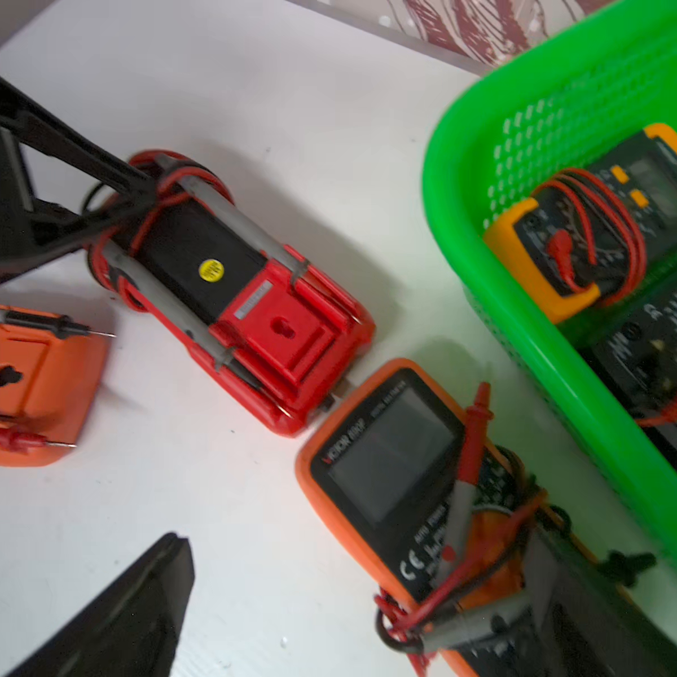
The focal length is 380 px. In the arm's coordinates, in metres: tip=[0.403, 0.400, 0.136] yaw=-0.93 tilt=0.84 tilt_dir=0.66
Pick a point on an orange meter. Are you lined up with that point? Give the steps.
Orange meter: pixel (377, 461)
Going straight down, the gripper lands at: (360, 529)
Gap right in the picture ~ 0.008 m
Gap up in the picture ~ 0.026 m
Picture right, in the arm's axes = (cos(yaw), sin(yaw)) = (cos(-0.93), sin(-0.93)) = (0.598, -0.802)
Picture up, in the arm's axes = (-sin(yaw), cos(yaw)) = (0.802, 0.598)
Move = gap right * picture right + gap up * picture up = 0.008 * (0.598, -0.802) + 0.026 * (0.802, 0.598) = (0.026, 0.009) m
New position = tip + move = (0.403, 0.400) + (0.026, 0.009) = (0.429, 0.409) m
Distance to move = sqrt(0.026**2 + 0.009**2) = 0.028 m
Lined up (within 0.02 m)? 0.028 >= 0.02, so no
